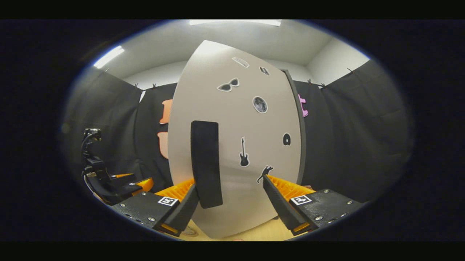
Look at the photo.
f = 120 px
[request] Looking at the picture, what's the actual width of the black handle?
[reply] 3.0 centimetres
